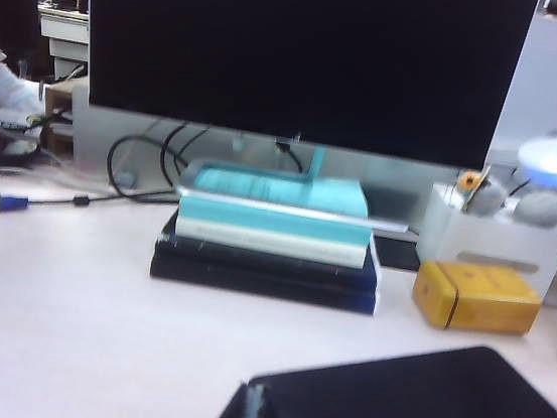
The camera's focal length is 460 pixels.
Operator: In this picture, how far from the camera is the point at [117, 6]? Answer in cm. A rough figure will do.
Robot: The depth is 57 cm.
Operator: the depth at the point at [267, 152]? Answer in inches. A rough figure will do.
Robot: Its depth is about 31 in.
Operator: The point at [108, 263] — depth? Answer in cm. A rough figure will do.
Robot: It's about 61 cm away.
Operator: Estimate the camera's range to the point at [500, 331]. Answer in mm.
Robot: Close to 593 mm.
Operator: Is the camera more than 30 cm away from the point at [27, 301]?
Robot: Yep
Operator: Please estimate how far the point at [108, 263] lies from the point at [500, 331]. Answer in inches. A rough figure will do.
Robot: Around 21 in, point to point.
